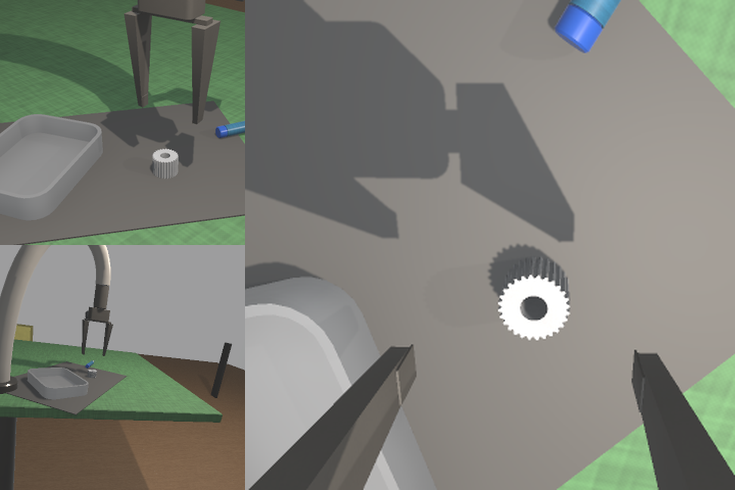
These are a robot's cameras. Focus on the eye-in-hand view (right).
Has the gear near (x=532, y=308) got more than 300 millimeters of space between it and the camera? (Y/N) N.
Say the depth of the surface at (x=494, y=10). 17.8 centimeters.
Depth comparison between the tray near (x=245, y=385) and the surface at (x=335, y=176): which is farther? The tray near (x=245, y=385).
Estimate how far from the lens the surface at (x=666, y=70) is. 17.4 centimeters.
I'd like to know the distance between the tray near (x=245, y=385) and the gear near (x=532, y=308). 16.9 centimeters.
